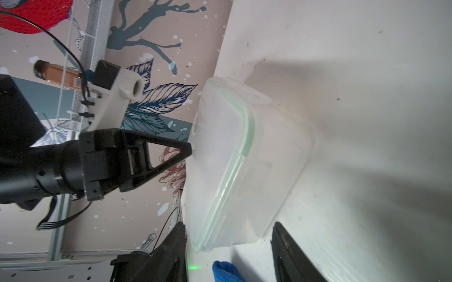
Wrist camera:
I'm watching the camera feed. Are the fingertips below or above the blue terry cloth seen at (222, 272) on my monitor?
Above

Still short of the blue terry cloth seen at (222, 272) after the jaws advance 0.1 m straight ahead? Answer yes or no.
No

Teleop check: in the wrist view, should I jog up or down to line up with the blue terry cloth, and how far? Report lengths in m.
Down 0.136 m

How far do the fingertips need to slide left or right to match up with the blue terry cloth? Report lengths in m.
Left 0.006 m

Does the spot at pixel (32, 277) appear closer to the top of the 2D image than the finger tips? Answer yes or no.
No

